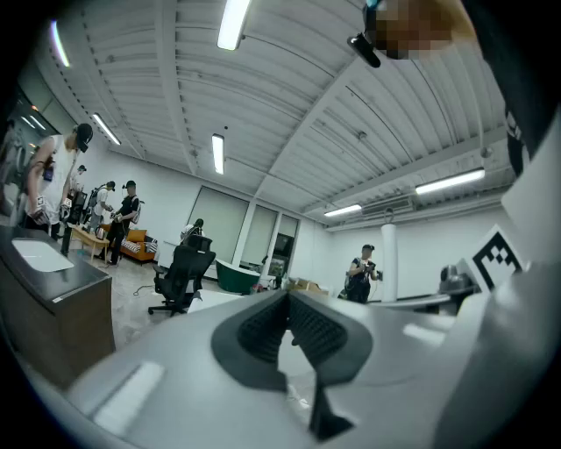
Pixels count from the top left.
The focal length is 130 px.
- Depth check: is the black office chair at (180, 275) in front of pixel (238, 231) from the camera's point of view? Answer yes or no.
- Yes.
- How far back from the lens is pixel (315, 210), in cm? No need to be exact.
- 394 centimeters.
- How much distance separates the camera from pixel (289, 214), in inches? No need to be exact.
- 179 inches.
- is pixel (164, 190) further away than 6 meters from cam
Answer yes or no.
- No.
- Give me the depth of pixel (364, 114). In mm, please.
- 1161 millimeters.
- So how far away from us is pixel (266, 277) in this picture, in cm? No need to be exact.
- 368 centimeters.
